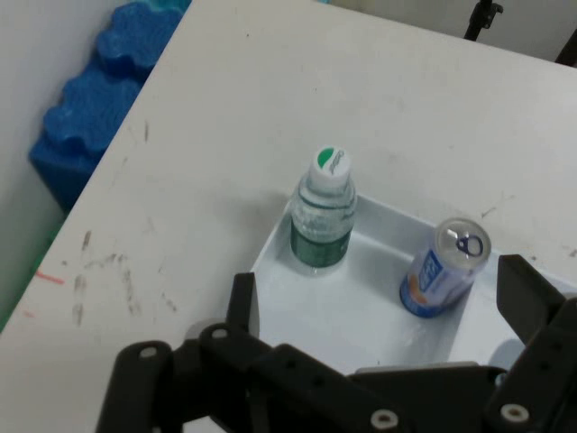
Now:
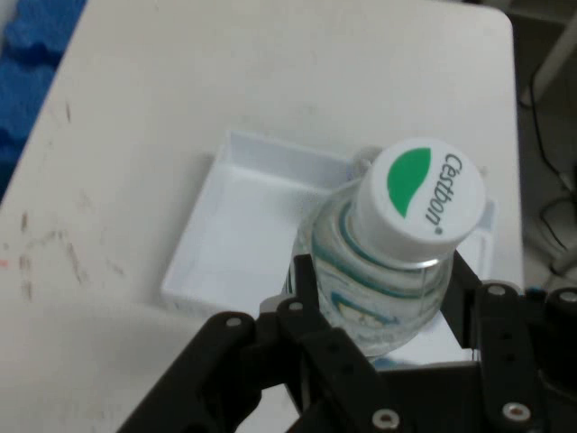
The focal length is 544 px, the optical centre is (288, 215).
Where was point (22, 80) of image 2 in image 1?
[106, 92]
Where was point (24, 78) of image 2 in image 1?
[109, 91]
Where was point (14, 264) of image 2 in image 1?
[70, 284]
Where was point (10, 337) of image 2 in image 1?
[53, 361]
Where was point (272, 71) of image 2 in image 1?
[360, 114]
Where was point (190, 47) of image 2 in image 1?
[278, 79]
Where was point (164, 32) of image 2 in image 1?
[254, 60]
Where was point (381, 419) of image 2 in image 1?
on the gripper
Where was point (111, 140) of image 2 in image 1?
[185, 166]
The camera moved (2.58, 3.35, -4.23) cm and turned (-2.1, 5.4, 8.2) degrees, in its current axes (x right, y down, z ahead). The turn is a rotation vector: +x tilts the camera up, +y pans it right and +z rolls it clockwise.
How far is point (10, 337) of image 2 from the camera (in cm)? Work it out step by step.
In image 1: (53, 361)
Lens distortion: small
Without the rotation = (53, 361) rotated by (2.1, -5.4, -8.2) degrees = (16, 383)
Disparity in y = 383 - 337 = 46 px
Pixels from centre = 383 - 215 = 168 px
Depth = (focal length × move down - pixels from centre × move ahead) / disparity = (544 × 3.35 - 168 × (-4.23)) / 46 = (1822.4 - (-710.64)) / 46 = 2533.04 / 46 = 55.1 cm
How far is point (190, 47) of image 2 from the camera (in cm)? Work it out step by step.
In image 1: (278, 79)
Lens distortion: small
Without the rotation = (278, 79) rotated by (2.1, -5.4, -8.2) degrees = (205, 63)
Disparity in y = 63 - 47 = 16 px
Pixels from centre = 63 - 215 = -152 px
Depth = (focal length × move down - pixels from centre × move ahead) / disparity = (544 × 3.35 - (-152) × (-4.23)) / 16 = (1822.4 - 642.96) / 16 = 1179.44 / 16 = 73.7 cm
